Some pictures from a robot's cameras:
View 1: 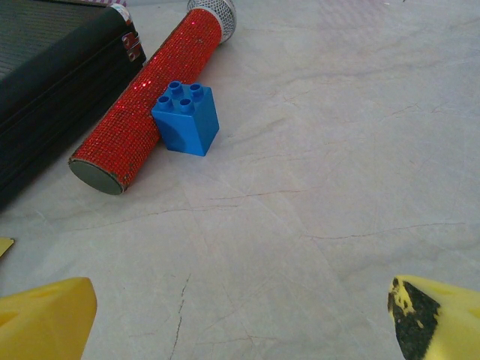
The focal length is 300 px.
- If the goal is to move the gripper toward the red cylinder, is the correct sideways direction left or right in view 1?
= left
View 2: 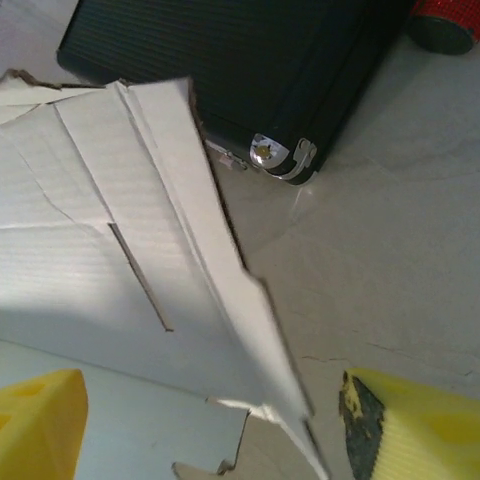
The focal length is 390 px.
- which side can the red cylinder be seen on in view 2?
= right
